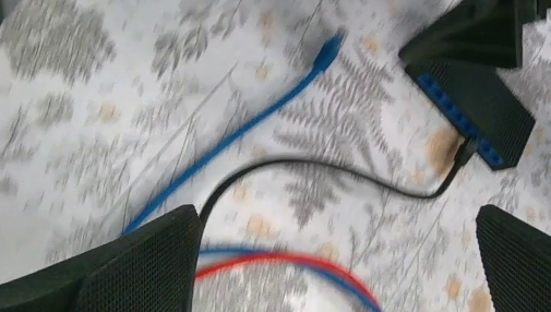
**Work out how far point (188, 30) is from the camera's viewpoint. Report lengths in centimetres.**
Approximately 32.9 cm

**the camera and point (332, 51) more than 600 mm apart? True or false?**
False

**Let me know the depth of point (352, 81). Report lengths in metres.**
Approximately 0.382 m

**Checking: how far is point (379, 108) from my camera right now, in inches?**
Approximately 15.3 in

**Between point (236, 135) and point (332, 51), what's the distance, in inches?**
Approximately 4.3 in

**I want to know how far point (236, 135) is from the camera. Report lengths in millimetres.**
Approximately 326 mm

